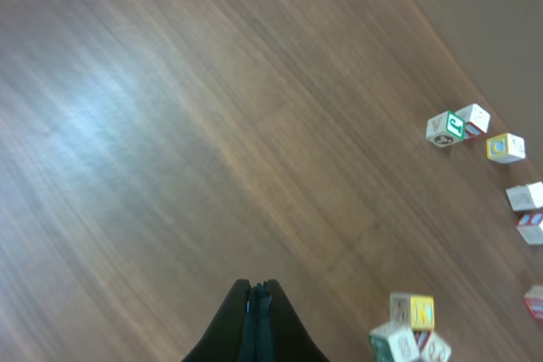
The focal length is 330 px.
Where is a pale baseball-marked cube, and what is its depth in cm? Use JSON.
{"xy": [446, 126], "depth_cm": 39.0}
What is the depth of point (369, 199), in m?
0.36
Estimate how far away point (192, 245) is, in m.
0.29
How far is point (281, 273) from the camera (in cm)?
31.0
